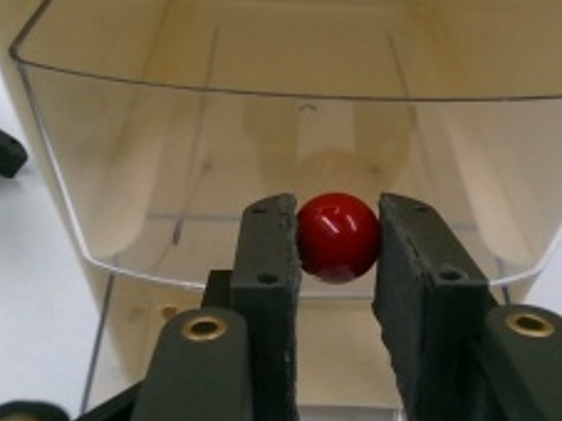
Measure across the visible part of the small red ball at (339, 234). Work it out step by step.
Physical size ≈ 1.6 cm
Endpoints: (339, 194), (339, 283)
Apparent size = 283 - 194 = 89 px
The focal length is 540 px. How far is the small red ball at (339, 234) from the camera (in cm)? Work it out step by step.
Distance = focal length × physical size / apparent size = 540 × 1.6 / 89 = 9.7 cm
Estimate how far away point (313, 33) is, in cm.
26.6
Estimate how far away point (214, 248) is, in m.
0.13
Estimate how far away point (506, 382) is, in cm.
6.3
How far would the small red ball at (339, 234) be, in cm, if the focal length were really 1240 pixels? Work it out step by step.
Distance = focal length × physical size / apparent size = 1240 × 1.6 / 89 = 22.3 cm
